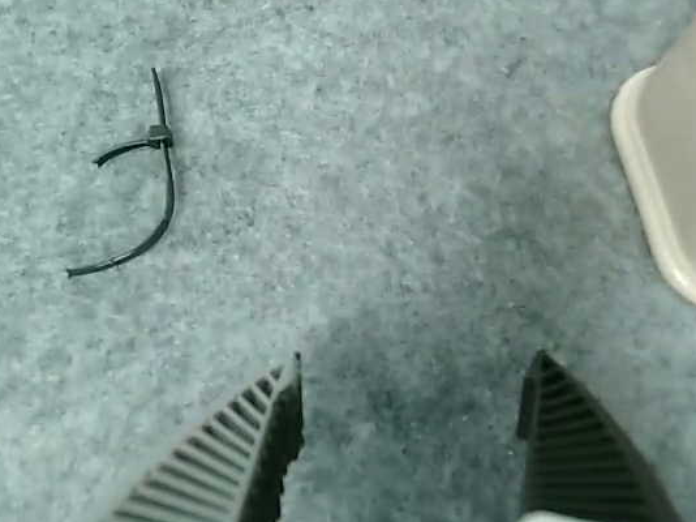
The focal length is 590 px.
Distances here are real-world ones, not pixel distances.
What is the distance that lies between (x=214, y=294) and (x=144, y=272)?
2.0cm

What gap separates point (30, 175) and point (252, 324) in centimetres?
7.5

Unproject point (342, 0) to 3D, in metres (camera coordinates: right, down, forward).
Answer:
(-0.002, -0.078, 0.179)

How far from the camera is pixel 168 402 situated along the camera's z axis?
149 mm

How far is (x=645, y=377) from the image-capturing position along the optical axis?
0.501 ft

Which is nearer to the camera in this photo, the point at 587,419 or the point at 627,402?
the point at 587,419

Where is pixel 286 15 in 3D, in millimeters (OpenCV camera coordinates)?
(-18, -73, 177)

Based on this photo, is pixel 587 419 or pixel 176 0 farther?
pixel 176 0

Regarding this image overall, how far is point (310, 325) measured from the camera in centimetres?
15.5

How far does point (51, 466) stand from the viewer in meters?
0.145

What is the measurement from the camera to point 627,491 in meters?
0.083

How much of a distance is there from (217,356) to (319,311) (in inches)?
1.14

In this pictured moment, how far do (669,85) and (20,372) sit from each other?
180mm

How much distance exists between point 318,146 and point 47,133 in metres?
0.076

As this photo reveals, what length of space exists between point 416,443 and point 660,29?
0.142 m

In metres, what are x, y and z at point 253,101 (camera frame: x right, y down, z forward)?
(-0.027, -0.046, 0.171)

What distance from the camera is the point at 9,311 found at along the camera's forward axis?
155mm

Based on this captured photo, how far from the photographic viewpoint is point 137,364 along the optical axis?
15.2 centimetres

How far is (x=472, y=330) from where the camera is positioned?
155 mm

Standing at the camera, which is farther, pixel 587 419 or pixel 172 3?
pixel 172 3

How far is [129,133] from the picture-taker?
16.8cm
